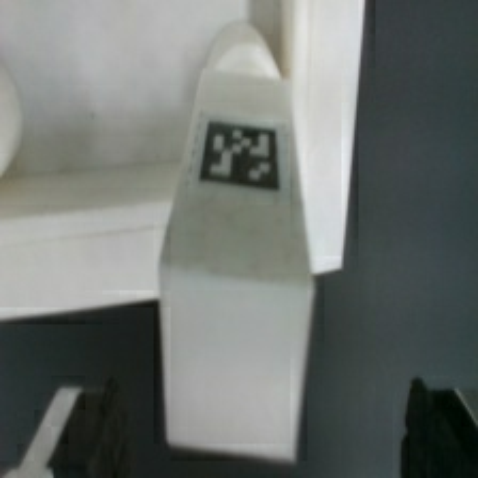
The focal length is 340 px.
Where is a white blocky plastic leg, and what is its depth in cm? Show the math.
Location: (235, 280)
Endpoints: (165, 243), (306, 243)
Span in pixels = 306 − 165 = 141 px
True span ≈ 3.0 cm
Distance = focal length × true span / span in pixels = 340 × 3.0 / 141 = 7.2 cm
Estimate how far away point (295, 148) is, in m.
0.096
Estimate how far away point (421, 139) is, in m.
0.180
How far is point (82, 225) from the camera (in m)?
0.142
